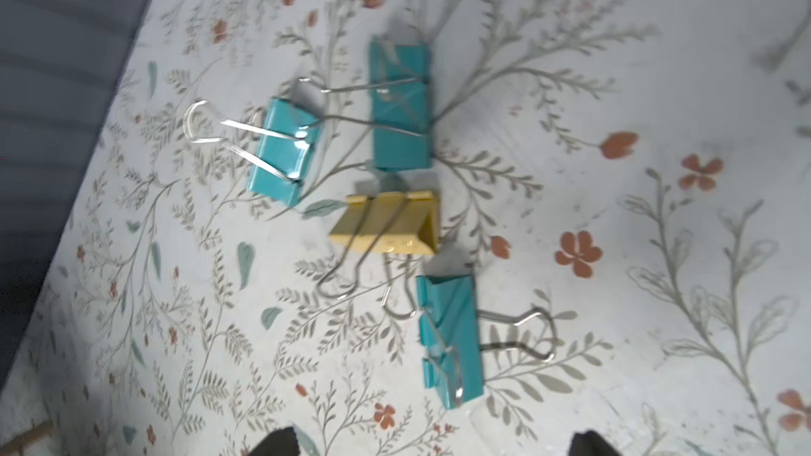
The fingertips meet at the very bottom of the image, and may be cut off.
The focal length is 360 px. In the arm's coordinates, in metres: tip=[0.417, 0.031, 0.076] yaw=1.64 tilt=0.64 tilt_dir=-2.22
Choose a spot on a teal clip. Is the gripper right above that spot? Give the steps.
Teal clip: at (446, 339)
Where the gripper would land: (515, 362)
Gap right in the image: about -0.024 m
Gap up in the image: about 0.010 m
Image right, in the arm's axes = (cos(yaw), sin(yaw)) = (cos(1.64), sin(1.64)) = (-0.069, 0.998)
Image up, in the arm's axes = (-sin(yaw), cos(yaw)) = (-0.998, -0.069)
Move = gap right * image right + gap up * image up = -0.024 * (-0.069, 0.998) + 0.010 * (-0.998, -0.069) = (-0.008, -0.025) m
Target = tip + move = (0.417, 0.031) + (-0.008, -0.025) = (0.409, 0.006) m
Length of the move = sqrt((-0.008)^2 + (-0.025)^2) = 0.026 m
Lined up (within 0.02 m)? 0.026 >= 0.02, so no
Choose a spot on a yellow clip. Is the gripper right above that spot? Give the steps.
Yellow clip: at (389, 230)
Where the gripper would land: (515, 362)
Gap right in the image: about -0.050 m
Gap up in the image: about 0.053 m
Image right, in the arm's axes = (cos(yaw), sin(yaw)) = (cos(1.64), sin(1.64)) = (-0.069, 0.998)
Image up, in the arm's axes = (-sin(yaw), cos(yaw)) = (-0.998, -0.069)
Move = gap right * image right + gap up * image up = -0.050 * (-0.069, 0.998) + 0.053 * (-0.998, -0.069) = (-0.049, -0.054) m
Target = tip + move = (0.417, 0.031) + (-0.049, -0.054) = (0.368, -0.023) m
Length of the move = sqrt((-0.049)^2 + (-0.054)^2) = 0.073 m
Lined up (within 0.02 m)? 0.073 >= 0.02, so no
